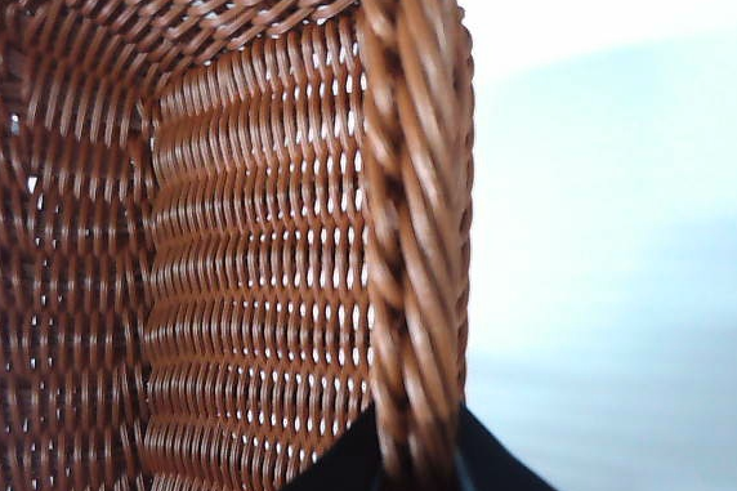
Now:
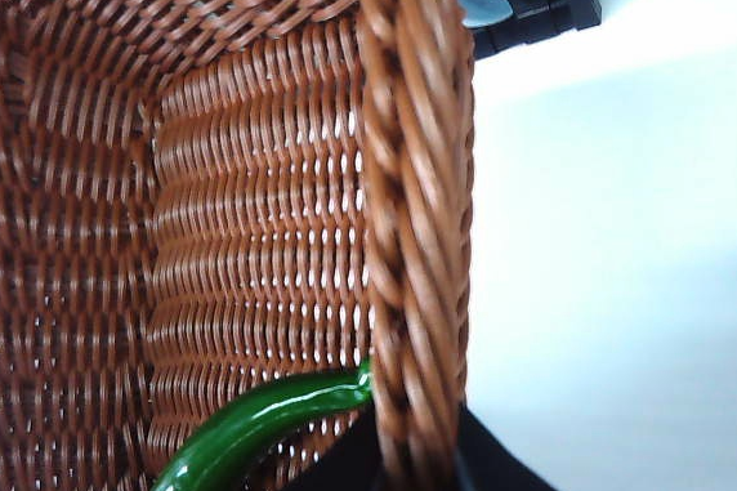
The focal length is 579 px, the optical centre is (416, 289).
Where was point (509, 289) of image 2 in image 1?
[643, 175]
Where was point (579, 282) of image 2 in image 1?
out of view
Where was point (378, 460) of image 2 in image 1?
on the gripper
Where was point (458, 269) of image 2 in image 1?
moved
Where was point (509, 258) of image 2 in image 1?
[645, 139]
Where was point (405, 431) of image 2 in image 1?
moved
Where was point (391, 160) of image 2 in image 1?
moved
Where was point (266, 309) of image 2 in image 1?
moved
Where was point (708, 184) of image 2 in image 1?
out of view
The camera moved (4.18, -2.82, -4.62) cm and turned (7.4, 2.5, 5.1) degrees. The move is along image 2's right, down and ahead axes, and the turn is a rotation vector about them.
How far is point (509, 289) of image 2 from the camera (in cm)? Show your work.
Match in image 1: (643, 175)
Lens distortion: small
Without the rotation = (643, 175) rotated by (-7.4, -2.5, -5.1) degrees = (603, 234)
Parallax in x = 603 - 509 = 94 px
Pixels from centre = 603 - 416 = 187 px
Depth = (focal length · move right - pixels from centre · move ahead) / parallax = (579 · 4.18 - 187 · (-4.62)) / 94 = (2420.22 - (-863.94)) / 94 = 3284.16 / 94 = 34.9 cm
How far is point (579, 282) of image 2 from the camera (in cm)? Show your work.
Match in image 1: out of view, so can't triangulate
Depth by eye ≈ 33.1 cm
